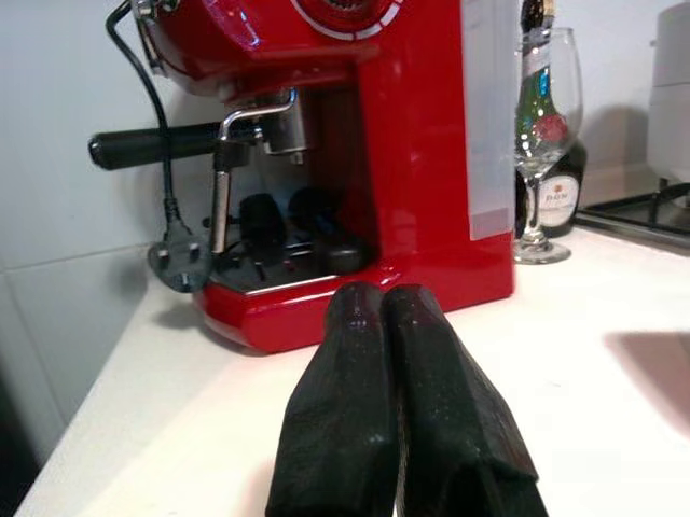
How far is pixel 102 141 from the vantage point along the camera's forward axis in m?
0.321

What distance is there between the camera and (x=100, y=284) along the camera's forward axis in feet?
1.580

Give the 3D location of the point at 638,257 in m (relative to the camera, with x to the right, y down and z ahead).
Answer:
(0.260, -0.003, 0.382)

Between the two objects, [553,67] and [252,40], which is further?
[553,67]

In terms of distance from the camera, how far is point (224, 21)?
23.8 cm

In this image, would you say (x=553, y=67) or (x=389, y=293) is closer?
(x=389, y=293)

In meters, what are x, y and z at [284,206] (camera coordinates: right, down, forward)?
(-0.069, -0.062, 0.495)

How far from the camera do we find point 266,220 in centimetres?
46.1

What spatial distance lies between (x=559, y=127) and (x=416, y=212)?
0.687 feet

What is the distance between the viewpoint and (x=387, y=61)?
269mm

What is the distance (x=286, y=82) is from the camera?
280mm

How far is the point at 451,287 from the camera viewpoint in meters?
0.323

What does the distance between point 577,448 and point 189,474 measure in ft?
0.569

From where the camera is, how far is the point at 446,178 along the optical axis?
29.9cm

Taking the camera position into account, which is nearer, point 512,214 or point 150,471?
point 150,471

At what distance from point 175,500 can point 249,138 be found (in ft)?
0.822

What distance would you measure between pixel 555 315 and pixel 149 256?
0.954ft
